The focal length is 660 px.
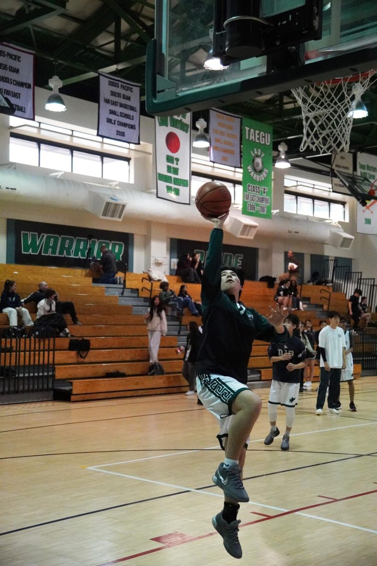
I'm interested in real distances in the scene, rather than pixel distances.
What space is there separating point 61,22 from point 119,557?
15852 millimetres

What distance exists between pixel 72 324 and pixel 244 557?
37.7 feet

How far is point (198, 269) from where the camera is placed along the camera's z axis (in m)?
21.9

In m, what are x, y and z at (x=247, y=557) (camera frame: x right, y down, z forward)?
(0.39, 1.82, 4.37)

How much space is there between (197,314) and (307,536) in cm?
1437

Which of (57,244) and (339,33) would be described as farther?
(57,244)

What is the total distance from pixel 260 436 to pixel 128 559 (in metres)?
5.42

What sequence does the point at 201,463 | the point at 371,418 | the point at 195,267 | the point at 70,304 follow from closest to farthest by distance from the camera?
the point at 201,463
the point at 371,418
the point at 70,304
the point at 195,267

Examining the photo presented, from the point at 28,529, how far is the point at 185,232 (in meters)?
19.4

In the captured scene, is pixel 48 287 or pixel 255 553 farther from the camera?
pixel 48 287

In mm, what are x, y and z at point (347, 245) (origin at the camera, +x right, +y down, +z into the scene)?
(6633, -1587, 27484)

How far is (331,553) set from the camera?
4.43 metres

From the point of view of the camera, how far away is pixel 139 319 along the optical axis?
683 inches

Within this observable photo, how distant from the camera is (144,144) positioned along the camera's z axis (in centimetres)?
2205

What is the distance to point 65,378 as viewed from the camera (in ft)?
44.1

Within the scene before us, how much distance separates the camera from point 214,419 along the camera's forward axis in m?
11.1

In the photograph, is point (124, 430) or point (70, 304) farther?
point (70, 304)

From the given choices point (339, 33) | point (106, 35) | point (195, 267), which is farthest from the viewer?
point (195, 267)

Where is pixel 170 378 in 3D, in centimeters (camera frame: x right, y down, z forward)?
(-41, 215, 1490)

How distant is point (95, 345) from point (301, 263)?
15315 millimetres

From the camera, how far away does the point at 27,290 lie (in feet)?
54.2

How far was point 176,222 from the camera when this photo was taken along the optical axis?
22031 mm

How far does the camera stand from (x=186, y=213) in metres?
21.8
